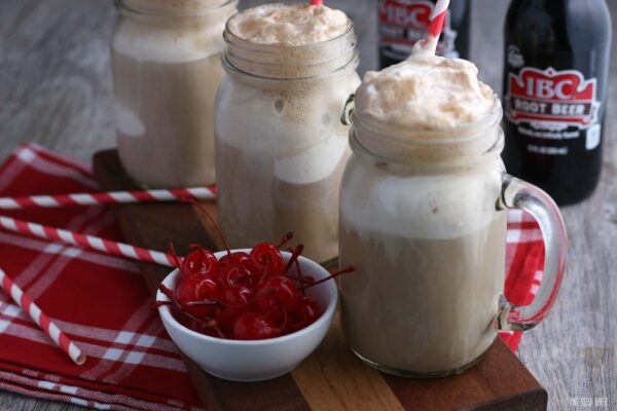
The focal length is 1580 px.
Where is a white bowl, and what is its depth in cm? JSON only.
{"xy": [255, 350], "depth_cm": 75.7}
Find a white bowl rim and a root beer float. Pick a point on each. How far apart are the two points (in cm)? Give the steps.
White bowl rim: pixel (265, 341), depth ≈ 75.4 cm
Root beer float: pixel (432, 221), depth ≈ 73.8 cm
Difference in the image plane ≈ 9.7 cm
Depth difference = 75.4 − 73.8 = 1.6 cm
Total distance = √(difference in the image plane² + depth difference²) = √(9.7² + 1.6²) = 9.8 cm
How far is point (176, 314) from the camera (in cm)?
78.6
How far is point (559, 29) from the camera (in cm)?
94.8
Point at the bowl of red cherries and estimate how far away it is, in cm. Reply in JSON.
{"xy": [247, 309], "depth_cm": 76.5}
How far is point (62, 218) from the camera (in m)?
0.996
